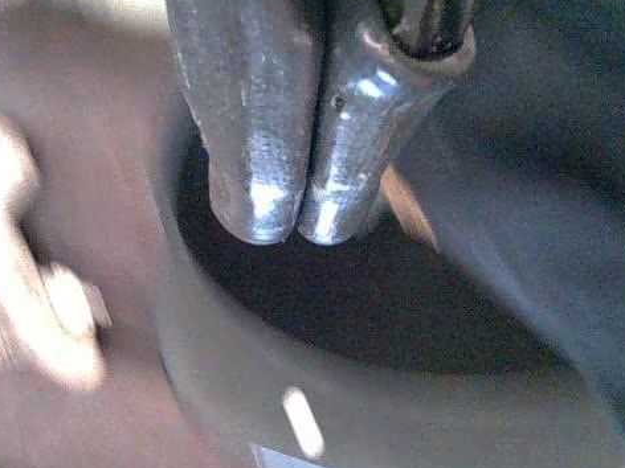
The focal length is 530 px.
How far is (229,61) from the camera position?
6.0 cm

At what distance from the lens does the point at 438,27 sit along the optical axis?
0.209 feet

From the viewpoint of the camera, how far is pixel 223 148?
0.228 feet

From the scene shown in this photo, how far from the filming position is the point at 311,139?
0.232 ft

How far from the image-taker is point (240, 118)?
0.064 m

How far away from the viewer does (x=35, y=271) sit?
765 mm

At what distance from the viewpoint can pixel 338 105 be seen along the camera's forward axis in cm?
6.5

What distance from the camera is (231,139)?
2.64 inches

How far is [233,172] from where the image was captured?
0.073 metres
